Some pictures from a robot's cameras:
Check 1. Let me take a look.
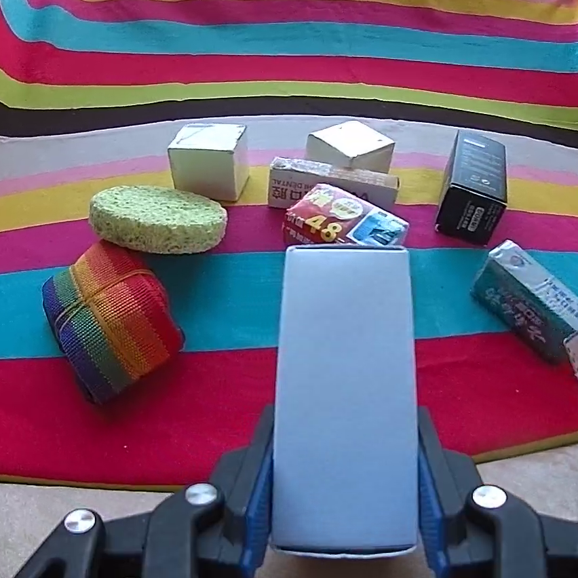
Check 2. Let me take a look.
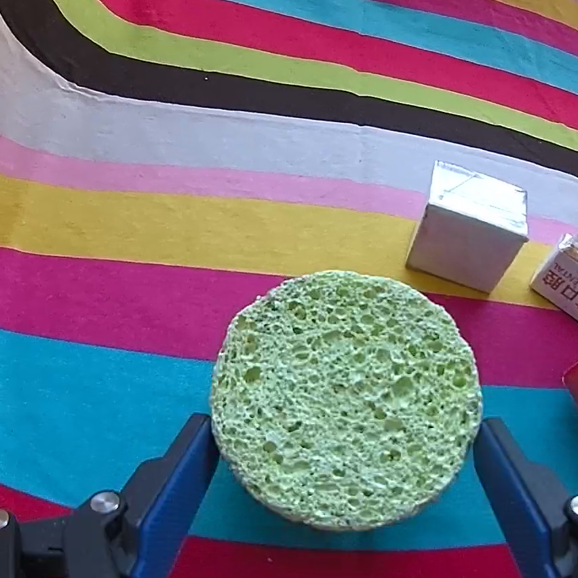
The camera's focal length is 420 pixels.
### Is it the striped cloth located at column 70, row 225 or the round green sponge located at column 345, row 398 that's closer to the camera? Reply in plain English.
Between the round green sponge located at column 345, row 398 and the striped cloth located at column 70, row 225, the nearer to the camera turns out to be the round green sponge.

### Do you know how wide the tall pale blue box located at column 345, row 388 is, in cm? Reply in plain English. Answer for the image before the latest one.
The true width of the tall pale blue box located at column 345, row 388 is 3.5 cm.

